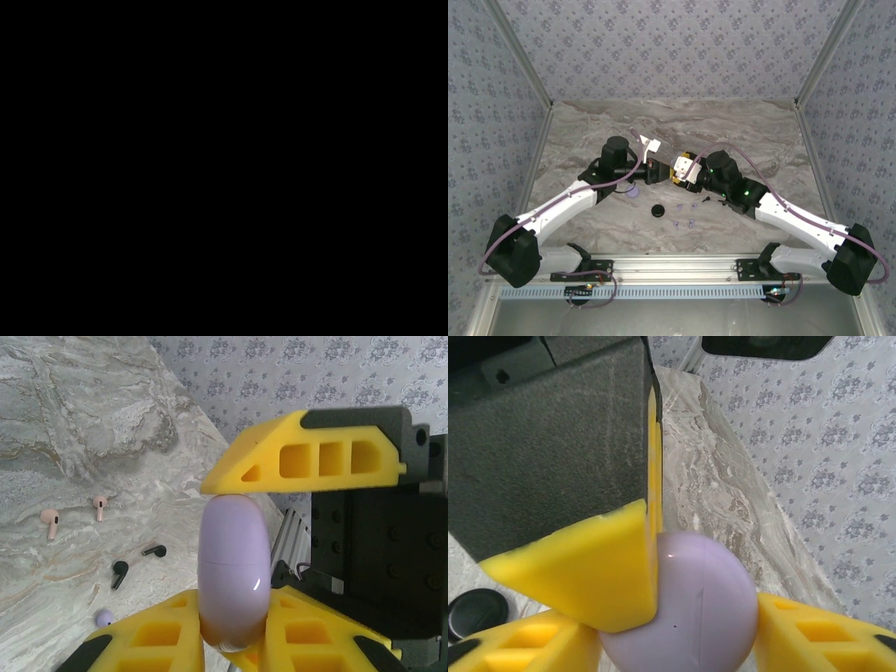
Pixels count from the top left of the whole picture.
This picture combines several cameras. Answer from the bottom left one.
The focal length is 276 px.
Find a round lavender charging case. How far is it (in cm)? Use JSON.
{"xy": [234, 575], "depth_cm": 6.7}
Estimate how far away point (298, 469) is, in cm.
8.9
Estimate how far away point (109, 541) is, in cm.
32.5
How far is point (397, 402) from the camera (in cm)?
56.6
